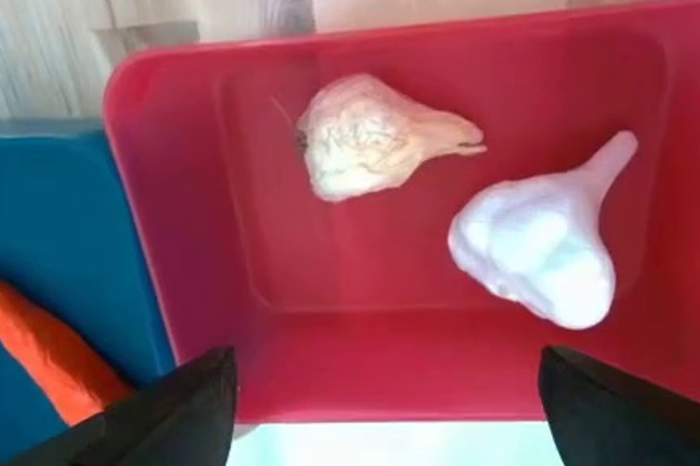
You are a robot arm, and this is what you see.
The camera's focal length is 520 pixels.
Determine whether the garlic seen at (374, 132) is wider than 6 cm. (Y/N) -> N.
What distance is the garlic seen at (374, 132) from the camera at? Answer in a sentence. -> Looking through the camera, the garlic seen at (374, 132) is about 16 cm away.
